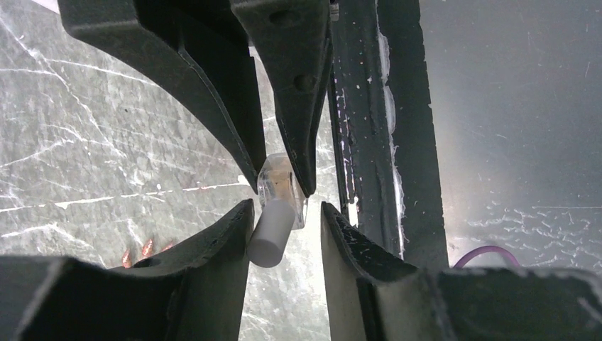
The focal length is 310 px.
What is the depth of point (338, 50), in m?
0.39
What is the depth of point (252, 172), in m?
0.15
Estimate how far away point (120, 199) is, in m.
0.45
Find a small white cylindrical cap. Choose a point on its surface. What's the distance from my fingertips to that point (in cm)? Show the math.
Where the fingertips would meet: at (287, 208), depth ≈ 14.9 cm
Small white cylindrical cap: at (268, 241), depth ≈ 12.2 cm
Ahead = object depth − fingertip depth = 12.2 − 14.9 = -2.7 cm
Right of the fingertips ≈ -0.7 cm
Down from the fingertips ≈ 1.0 cm
Total distance = √(ahead² + right² + down²) = √((-2.7)² + (-0.7)² + 1.0²) = 3.0 cm
